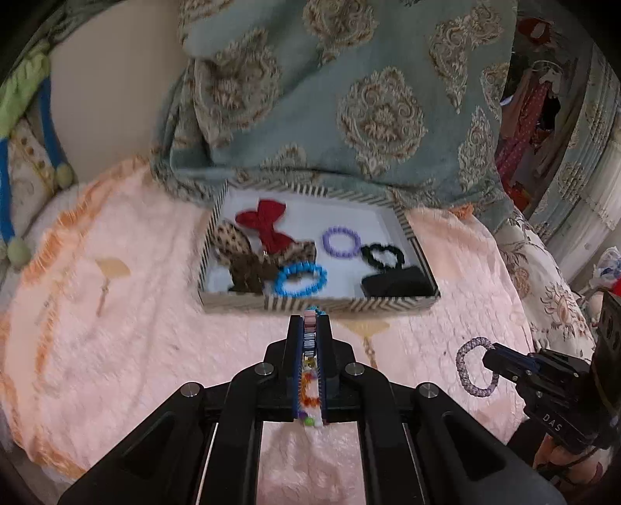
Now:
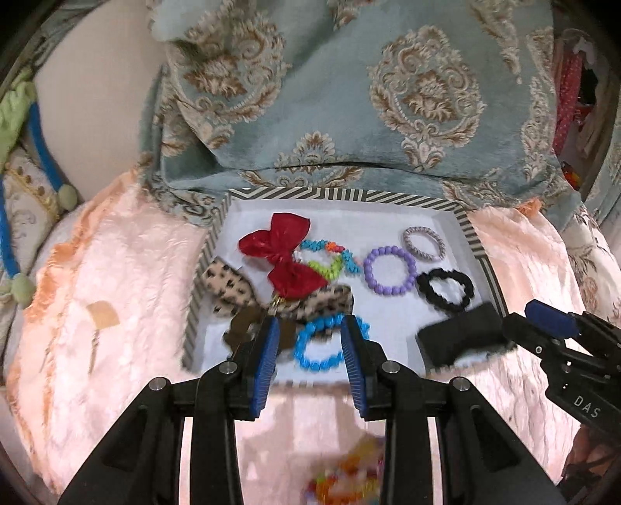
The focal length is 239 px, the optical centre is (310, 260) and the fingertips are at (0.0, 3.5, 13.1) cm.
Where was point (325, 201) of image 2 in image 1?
[296, 195]
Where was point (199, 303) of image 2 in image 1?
[208, 253]
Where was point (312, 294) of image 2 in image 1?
[289, 247]
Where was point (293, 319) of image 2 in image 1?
[275, 265]
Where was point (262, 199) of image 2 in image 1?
[250, 189]
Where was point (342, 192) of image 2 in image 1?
[309, 188]
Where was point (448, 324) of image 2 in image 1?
[383, 276]
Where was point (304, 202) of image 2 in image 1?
[281, 194]
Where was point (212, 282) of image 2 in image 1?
[221, 235]
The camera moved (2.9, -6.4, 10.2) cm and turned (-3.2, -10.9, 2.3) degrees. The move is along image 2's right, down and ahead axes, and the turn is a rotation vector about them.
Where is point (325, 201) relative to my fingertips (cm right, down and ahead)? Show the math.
Same point in image 1: (296, 195)
Lens distortion: too large to triangulate
Depth ≈ 30.5 cm
Right of the camera ≈ 1.9 cm
Down from the camera ≈ -7.7 cm
Offset = (right, down, depth) − fingertips = (1.9, -7.7, 30.5) − (0.0, 3.5, 13.1) = (1.9, -11.2, 17.4) cm
Between the fingers? no
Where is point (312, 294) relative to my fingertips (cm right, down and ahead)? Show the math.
Same point in image 1: (289, 247)
Lens distortion: small
Without the rotation = (289, 247) rotated by (3.2, 10.9, -2.3) degrees = (334, 233)
Shift in y = 233 − 294 = -61 px
Pixels from centre = 233 − 260 = -27 px
Depth = (focal length × move down − pixels from centre × move ahead) ÷ shift = (239 × (-6.4) − (-27) × 10.2) ÷ (-61) = (-1529.6 − (-275.4)) ÷ (-61) = -1254.2 ÷ (-61) = 20.6 cm
Right of the camera = (x − centre x) × depth ÷ focal length = (312 − 310) × 20.6 ÷ 239 = 0.2 cm
Down from the camera = (y − centre y) × depth ÷ focal length = (294 − 260) × 20.6 ÷ 239 = 2.9 cm
Offset = (right, down, depth) − fingertips = (0.2, 2.9, 20.6) − (0.0, 3.5, 13.1) = (0.2, -0.6, 7.5) cm
Between the fingers? no
